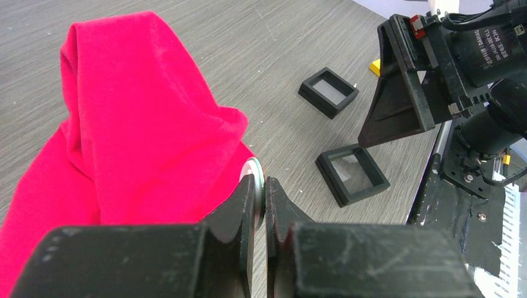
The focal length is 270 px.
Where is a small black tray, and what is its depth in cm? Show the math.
Position in the image: (330, 93)
Endpoints: (310, 77), (346, 106)
Size in pixels = √((346 − 310)² + (106 − 77)²) = 46 px
Real size ≈ 7.1 cm
Distance from the camera = focal length × real size ÷ size in pixels = 270 × 7.1 ÷ 46 = 41.7 cm
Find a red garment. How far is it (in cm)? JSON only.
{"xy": [138, 162], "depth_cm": 22.5}
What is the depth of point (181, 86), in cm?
23.4
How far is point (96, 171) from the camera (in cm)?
21.6
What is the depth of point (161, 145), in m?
0.232
